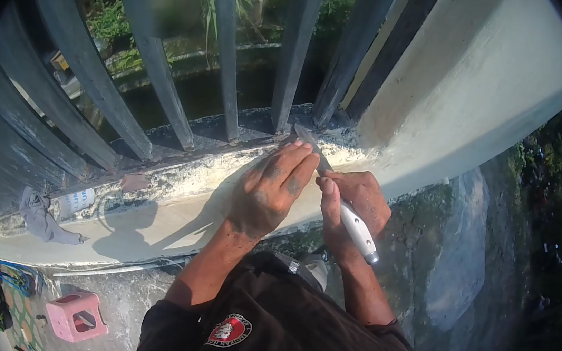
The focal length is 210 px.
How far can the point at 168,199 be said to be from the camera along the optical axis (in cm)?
27.3

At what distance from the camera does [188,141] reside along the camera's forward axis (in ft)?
0.812

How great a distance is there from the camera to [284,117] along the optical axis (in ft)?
0.874

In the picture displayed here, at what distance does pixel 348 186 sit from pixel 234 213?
0.141 metres

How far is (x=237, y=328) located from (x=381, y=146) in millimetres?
332

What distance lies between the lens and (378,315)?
288mm

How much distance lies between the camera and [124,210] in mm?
254

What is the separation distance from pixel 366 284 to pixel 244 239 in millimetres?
196

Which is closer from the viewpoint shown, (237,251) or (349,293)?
(237,251)

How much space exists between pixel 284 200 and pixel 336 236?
74mm

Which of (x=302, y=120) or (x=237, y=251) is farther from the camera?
(x=302, y=120)

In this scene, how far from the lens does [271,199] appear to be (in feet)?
0.716

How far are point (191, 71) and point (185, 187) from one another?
51.59 inches

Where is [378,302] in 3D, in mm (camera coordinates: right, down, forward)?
(171, 219, 291)

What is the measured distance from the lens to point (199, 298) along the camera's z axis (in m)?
0.287

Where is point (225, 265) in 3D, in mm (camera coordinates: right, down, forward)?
(-79, 127, 277)

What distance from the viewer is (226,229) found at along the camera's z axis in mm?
271

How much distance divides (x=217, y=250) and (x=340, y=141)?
0.247 m

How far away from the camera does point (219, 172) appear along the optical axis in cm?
29.4

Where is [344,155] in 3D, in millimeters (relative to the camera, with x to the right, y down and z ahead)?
(98, -31, 319)
